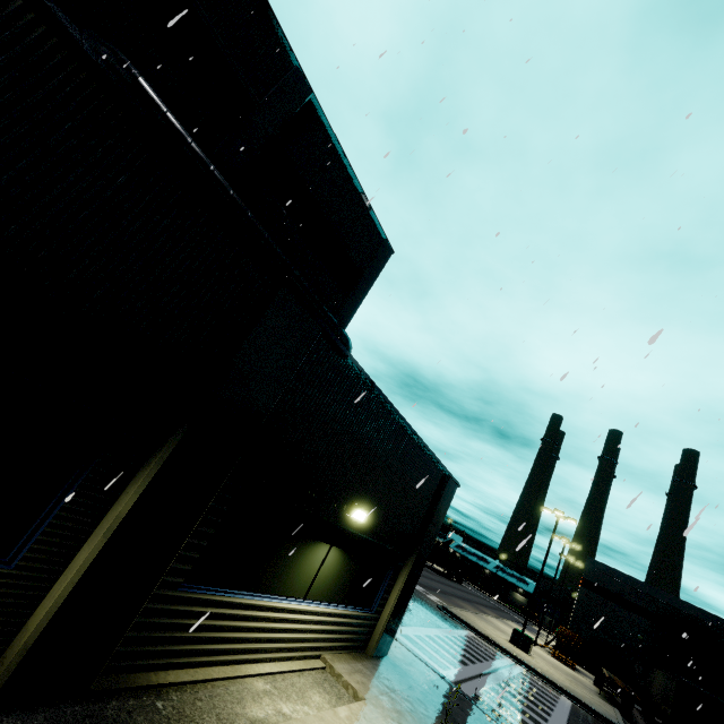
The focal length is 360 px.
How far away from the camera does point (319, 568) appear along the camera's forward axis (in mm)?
7168

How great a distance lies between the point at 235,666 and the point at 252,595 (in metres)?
1.10

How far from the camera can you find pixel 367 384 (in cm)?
682

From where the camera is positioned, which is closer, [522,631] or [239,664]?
[239,664]

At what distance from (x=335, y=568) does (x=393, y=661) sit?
4293 millimetres

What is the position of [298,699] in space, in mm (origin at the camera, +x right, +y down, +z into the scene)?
(-1053, 5564, 5965)

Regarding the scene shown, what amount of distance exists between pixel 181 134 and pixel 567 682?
34709mm

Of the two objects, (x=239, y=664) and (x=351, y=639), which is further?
(x=351, y=639)

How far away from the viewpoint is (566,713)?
16219 mm

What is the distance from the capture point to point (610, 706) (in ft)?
77.8

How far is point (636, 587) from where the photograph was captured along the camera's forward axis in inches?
1570

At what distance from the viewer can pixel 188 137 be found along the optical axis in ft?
33.0

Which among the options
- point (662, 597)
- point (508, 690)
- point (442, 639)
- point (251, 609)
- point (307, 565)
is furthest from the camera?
point (662, 597)

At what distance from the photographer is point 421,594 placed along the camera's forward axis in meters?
26.6

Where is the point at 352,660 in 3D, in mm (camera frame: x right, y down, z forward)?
(-218, 6768, 8219)

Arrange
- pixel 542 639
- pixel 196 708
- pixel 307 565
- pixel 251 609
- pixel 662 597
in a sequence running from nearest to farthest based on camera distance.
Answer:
pixel 196 708 < pixel 251 609 < pixel 307 565 < pixel 662 597 < pixel 542 639

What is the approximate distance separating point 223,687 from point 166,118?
12.3 metres

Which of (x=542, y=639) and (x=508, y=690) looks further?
(x=542, y=639)

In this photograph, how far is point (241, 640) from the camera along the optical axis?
5.80 m

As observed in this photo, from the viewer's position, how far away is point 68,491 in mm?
3674

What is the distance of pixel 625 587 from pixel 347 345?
46.3m

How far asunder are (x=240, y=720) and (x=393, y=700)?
160 inches

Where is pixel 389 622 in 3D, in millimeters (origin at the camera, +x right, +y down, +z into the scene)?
(718, 6759, 9383)
